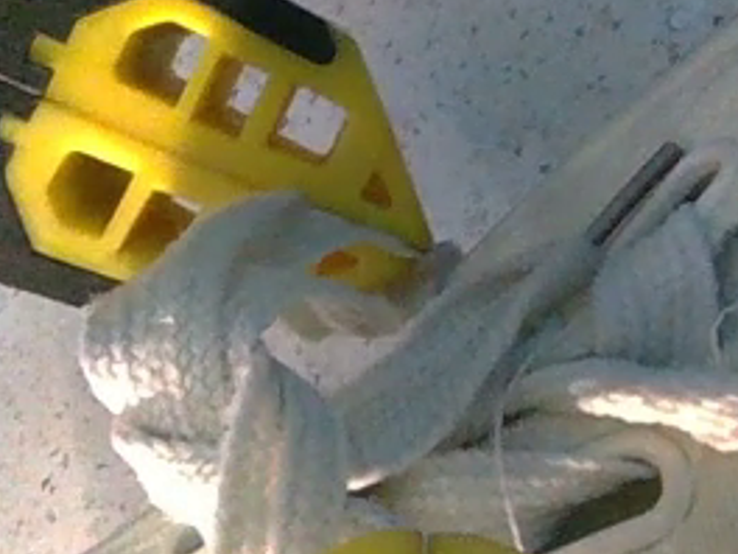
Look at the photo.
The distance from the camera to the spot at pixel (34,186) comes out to 14.6 cm.
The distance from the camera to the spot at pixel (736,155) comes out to 12.9 cm.
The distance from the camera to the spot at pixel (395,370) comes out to 12.2 cm.
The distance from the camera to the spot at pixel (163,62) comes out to 15.5 cm.
